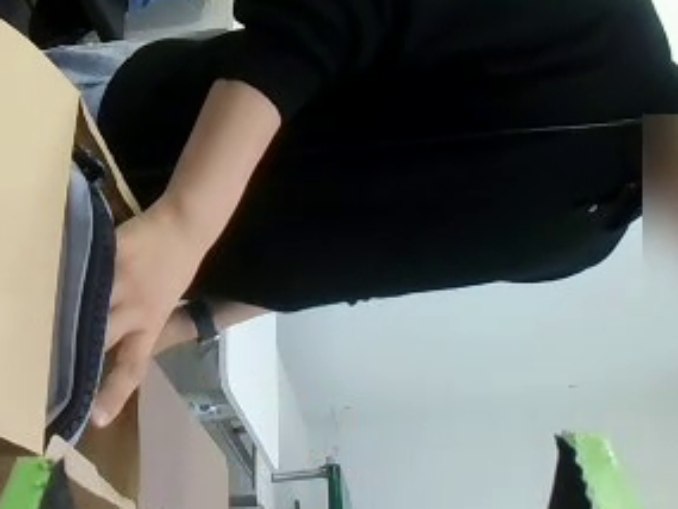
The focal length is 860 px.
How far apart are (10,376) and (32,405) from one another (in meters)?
0.02

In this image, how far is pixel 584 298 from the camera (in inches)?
138.18

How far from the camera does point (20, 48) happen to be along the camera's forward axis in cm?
47.5

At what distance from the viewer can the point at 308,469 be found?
93.08 inches

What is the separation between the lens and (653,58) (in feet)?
2.77

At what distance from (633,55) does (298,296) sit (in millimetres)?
438

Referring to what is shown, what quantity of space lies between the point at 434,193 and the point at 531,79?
149 millimetres

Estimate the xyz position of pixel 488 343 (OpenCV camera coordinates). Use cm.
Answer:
(65.5, 39.0, 371.6)

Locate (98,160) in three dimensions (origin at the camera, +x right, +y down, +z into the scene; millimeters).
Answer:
(-171, -67, 598)

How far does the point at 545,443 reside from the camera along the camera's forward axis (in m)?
3.85

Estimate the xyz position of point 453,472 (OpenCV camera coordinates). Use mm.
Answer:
(519, 982, 3794)

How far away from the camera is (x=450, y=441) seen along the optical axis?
3889 millimetres

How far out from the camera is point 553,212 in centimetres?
87.1

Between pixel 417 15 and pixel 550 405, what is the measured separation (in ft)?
11.46

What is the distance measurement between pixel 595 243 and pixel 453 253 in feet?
0.53

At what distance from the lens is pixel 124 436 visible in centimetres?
62.0

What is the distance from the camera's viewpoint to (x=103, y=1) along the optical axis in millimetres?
1929
